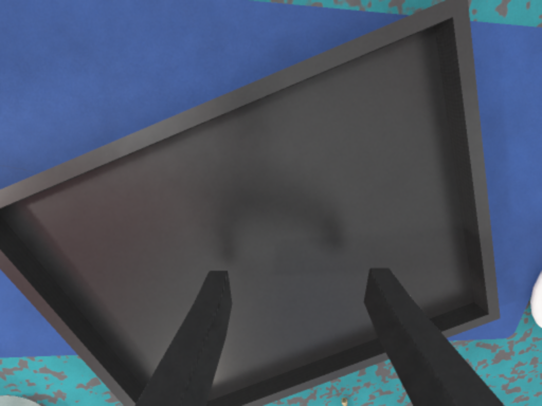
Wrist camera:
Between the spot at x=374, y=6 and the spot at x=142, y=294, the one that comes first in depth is the spot at x=374, y=6.
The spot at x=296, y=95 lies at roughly 12.9 cm from the camera.
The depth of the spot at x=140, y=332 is 16.7 cm.
